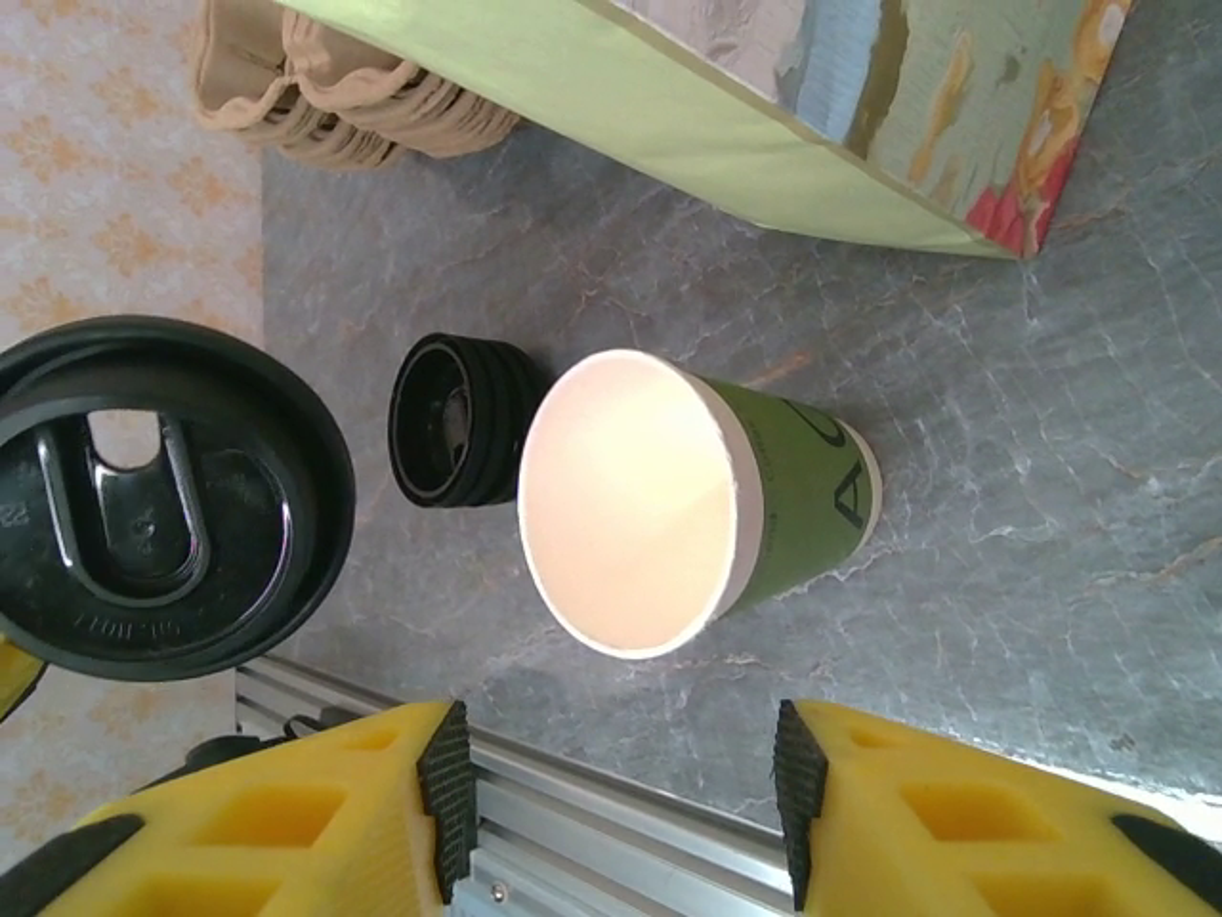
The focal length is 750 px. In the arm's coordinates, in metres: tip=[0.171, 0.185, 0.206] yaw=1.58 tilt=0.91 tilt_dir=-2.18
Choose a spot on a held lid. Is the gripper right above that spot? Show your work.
Held lid: pixel (163, 495)
Spot straight below the gripper: (1080, 577)
Error right in the picture: about -0.122 m
Error up in the picture: about 0.028 m
Picture right, in the arm's axes = (cos(yaw), sin(yaw)) = (cos(1.58), sin(1.58)) = (-0.009, 1.000)
Picture up, in the arm's axes = (-sin(yaw), cos(yaw)) = (-1.000, -0.009)
Move = error right * picture right + error up * picture up = -0.122 * (-0.009, 1.000) + 0.028 * (-1.000, -0.009) = (-0.027, -0.122) m
Goal = tip + move = (0.171, 0.185) + (-0.027, -0.122) = (0.144, 0.063) m
Length of the move = sqrt((-0.027)^2 + (-0.122)^2) = 0.125 m
Lined up (within 0.02 m)? 0.125 >= 0.02, so no
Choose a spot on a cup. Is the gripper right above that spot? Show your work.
Cup: pixel (802, 507)
Spot straight below the gripper: (1080, 577)
Error right in the picture: about -0.053 m
Error up in the picture: about 0.022 m
Picture right, in the arm's axes = (cos(yaw), sin(yaw)) = (cos(1.58), sin(1.58)) = (-0.009, 1.000)
Picture up, in the arm's axes = (-sin(yaw), cos(yaw)) = (-1.000, -0.009)
Move = error right * picture right + error up * picture up = -0.053 * (-0.009, 1.000) + 0.022 * (-1.000, -0.009) = (-0.022, -0.053) m
Goal = tip + move = (0.171, 0.185) + (-0.022, -0.053) = (0.149, 0.132) m
Length of the move = sqrt((-0.022)^2 + (-0.053)^2) = 0.057 m
Lined up (within 0.02 m)? 0.057 >= 0.02, so no
